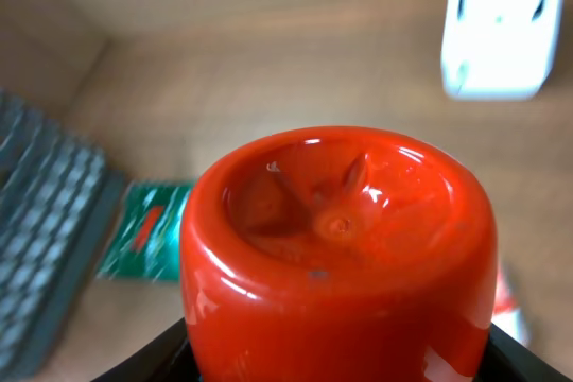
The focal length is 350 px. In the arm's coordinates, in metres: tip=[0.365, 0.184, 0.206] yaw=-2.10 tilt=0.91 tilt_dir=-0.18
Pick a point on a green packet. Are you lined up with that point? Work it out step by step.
Green packet: pixel (142, 253)
Where the gripper would land, going straight down: (445, 333)
Gap right in the image ≈ -0.363 m
Gap up in the image ≈ 0.094 m
Image right, in the arm's axes = (cos(yaw), sin(yaw)) = (cos(-2.10), sin(-2.10)) = (-0.505, -0.863)
Image up, in the arm's axes = (-sin(yaw), cos(yaw)) = (0.863, -0.505)
Move = gap right × image right + gap up × image up = -0.363 × (-0.505, -0.863) + 0.094 × (0.863, -0.505) = (0.264, 0.266) m
Goal = tip + move = (0.365, 0.184) + (0.264, 0.266) = (0.629, 0.450) m
Distance to move = √(0.264² + 0.266²) = 0.375 m
Lined up (within 0.02 m)? 0.375 ≥ 0.02, so no
